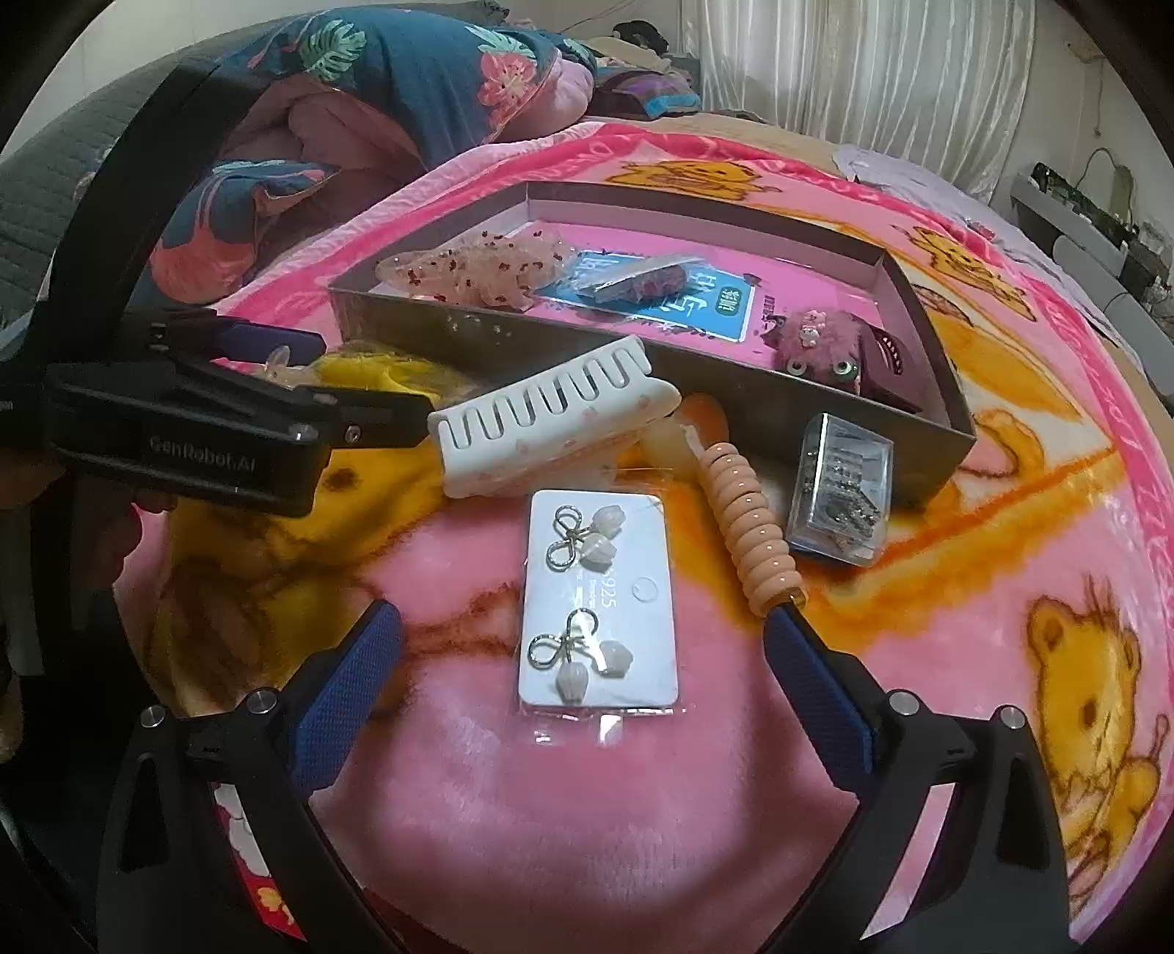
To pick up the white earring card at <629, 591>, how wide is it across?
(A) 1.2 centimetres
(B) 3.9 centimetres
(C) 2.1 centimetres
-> B
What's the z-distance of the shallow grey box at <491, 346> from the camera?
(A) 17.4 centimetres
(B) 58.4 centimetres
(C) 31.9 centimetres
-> A
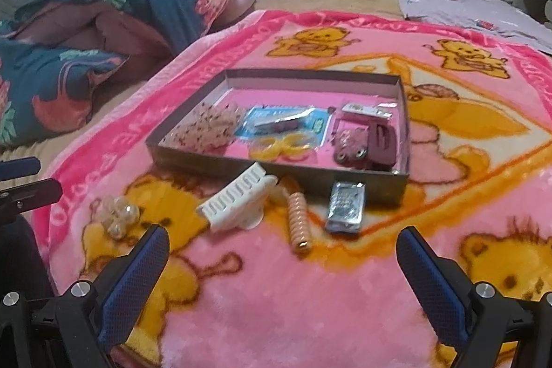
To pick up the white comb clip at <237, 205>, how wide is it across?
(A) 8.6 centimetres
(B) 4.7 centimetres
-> B
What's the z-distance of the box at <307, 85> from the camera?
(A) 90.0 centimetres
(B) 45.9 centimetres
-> B
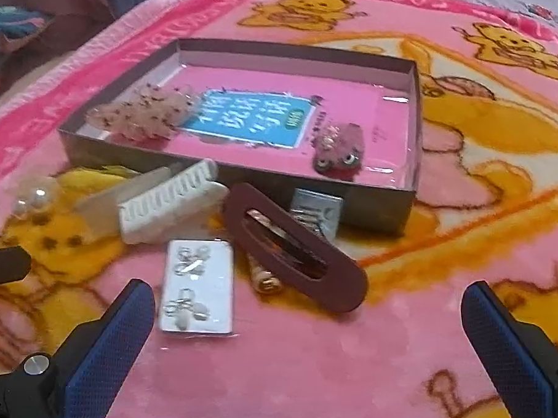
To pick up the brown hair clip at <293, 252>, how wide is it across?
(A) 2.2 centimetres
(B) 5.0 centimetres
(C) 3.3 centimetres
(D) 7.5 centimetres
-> C
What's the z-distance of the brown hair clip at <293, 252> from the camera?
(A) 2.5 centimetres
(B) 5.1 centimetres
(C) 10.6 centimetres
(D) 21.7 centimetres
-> D
